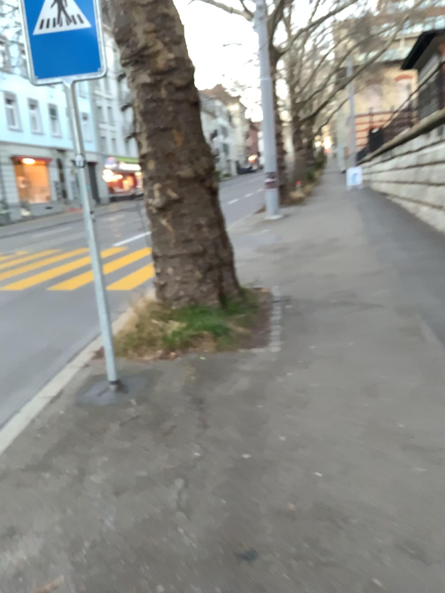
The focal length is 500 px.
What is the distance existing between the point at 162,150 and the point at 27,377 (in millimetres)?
2468

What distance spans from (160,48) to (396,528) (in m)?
4.32

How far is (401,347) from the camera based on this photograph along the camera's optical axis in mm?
3912

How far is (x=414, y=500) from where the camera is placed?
7.21 feet

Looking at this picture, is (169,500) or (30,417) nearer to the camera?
(169,500)

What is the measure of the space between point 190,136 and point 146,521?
3.60 m

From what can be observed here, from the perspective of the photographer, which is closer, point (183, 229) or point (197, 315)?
point (197, 315)

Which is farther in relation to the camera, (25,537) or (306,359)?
(306,359)

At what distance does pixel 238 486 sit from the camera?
8.12 feet

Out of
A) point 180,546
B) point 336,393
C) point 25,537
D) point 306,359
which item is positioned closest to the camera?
point 180,546

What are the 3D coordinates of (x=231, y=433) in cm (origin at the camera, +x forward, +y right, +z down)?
(299, 6, 86)

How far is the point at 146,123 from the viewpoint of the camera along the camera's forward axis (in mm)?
4723

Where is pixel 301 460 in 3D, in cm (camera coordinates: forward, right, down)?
(261, 42, 90)

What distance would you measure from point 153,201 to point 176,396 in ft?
6.94

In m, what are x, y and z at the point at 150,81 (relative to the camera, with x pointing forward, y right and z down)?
(4.64, -0.66, -1.94)

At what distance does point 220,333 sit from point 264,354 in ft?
1.81

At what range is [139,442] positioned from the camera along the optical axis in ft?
9.92

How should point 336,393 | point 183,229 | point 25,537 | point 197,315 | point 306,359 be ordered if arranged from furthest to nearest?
point 183,229, point 197,315, point 306,359, point 336,393, point 25,537

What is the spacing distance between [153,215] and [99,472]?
2.79 m

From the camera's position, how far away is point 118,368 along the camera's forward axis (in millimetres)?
4246

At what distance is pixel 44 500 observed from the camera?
259 cm

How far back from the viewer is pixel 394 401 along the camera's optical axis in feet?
10.2

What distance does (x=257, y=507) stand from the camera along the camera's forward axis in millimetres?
2305
